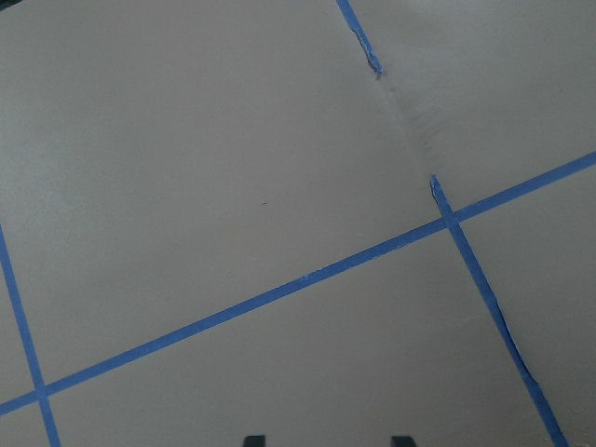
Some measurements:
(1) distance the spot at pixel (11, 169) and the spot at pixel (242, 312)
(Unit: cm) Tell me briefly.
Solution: That's roughly 28.5 cm.
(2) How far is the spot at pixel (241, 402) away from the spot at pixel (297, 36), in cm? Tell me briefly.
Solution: Roughly 34.3 cm.
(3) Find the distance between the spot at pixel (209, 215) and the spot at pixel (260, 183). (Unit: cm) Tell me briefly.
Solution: roughly 5.6 cm
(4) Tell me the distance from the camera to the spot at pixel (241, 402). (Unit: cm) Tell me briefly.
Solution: The depth is 37.6 cm.
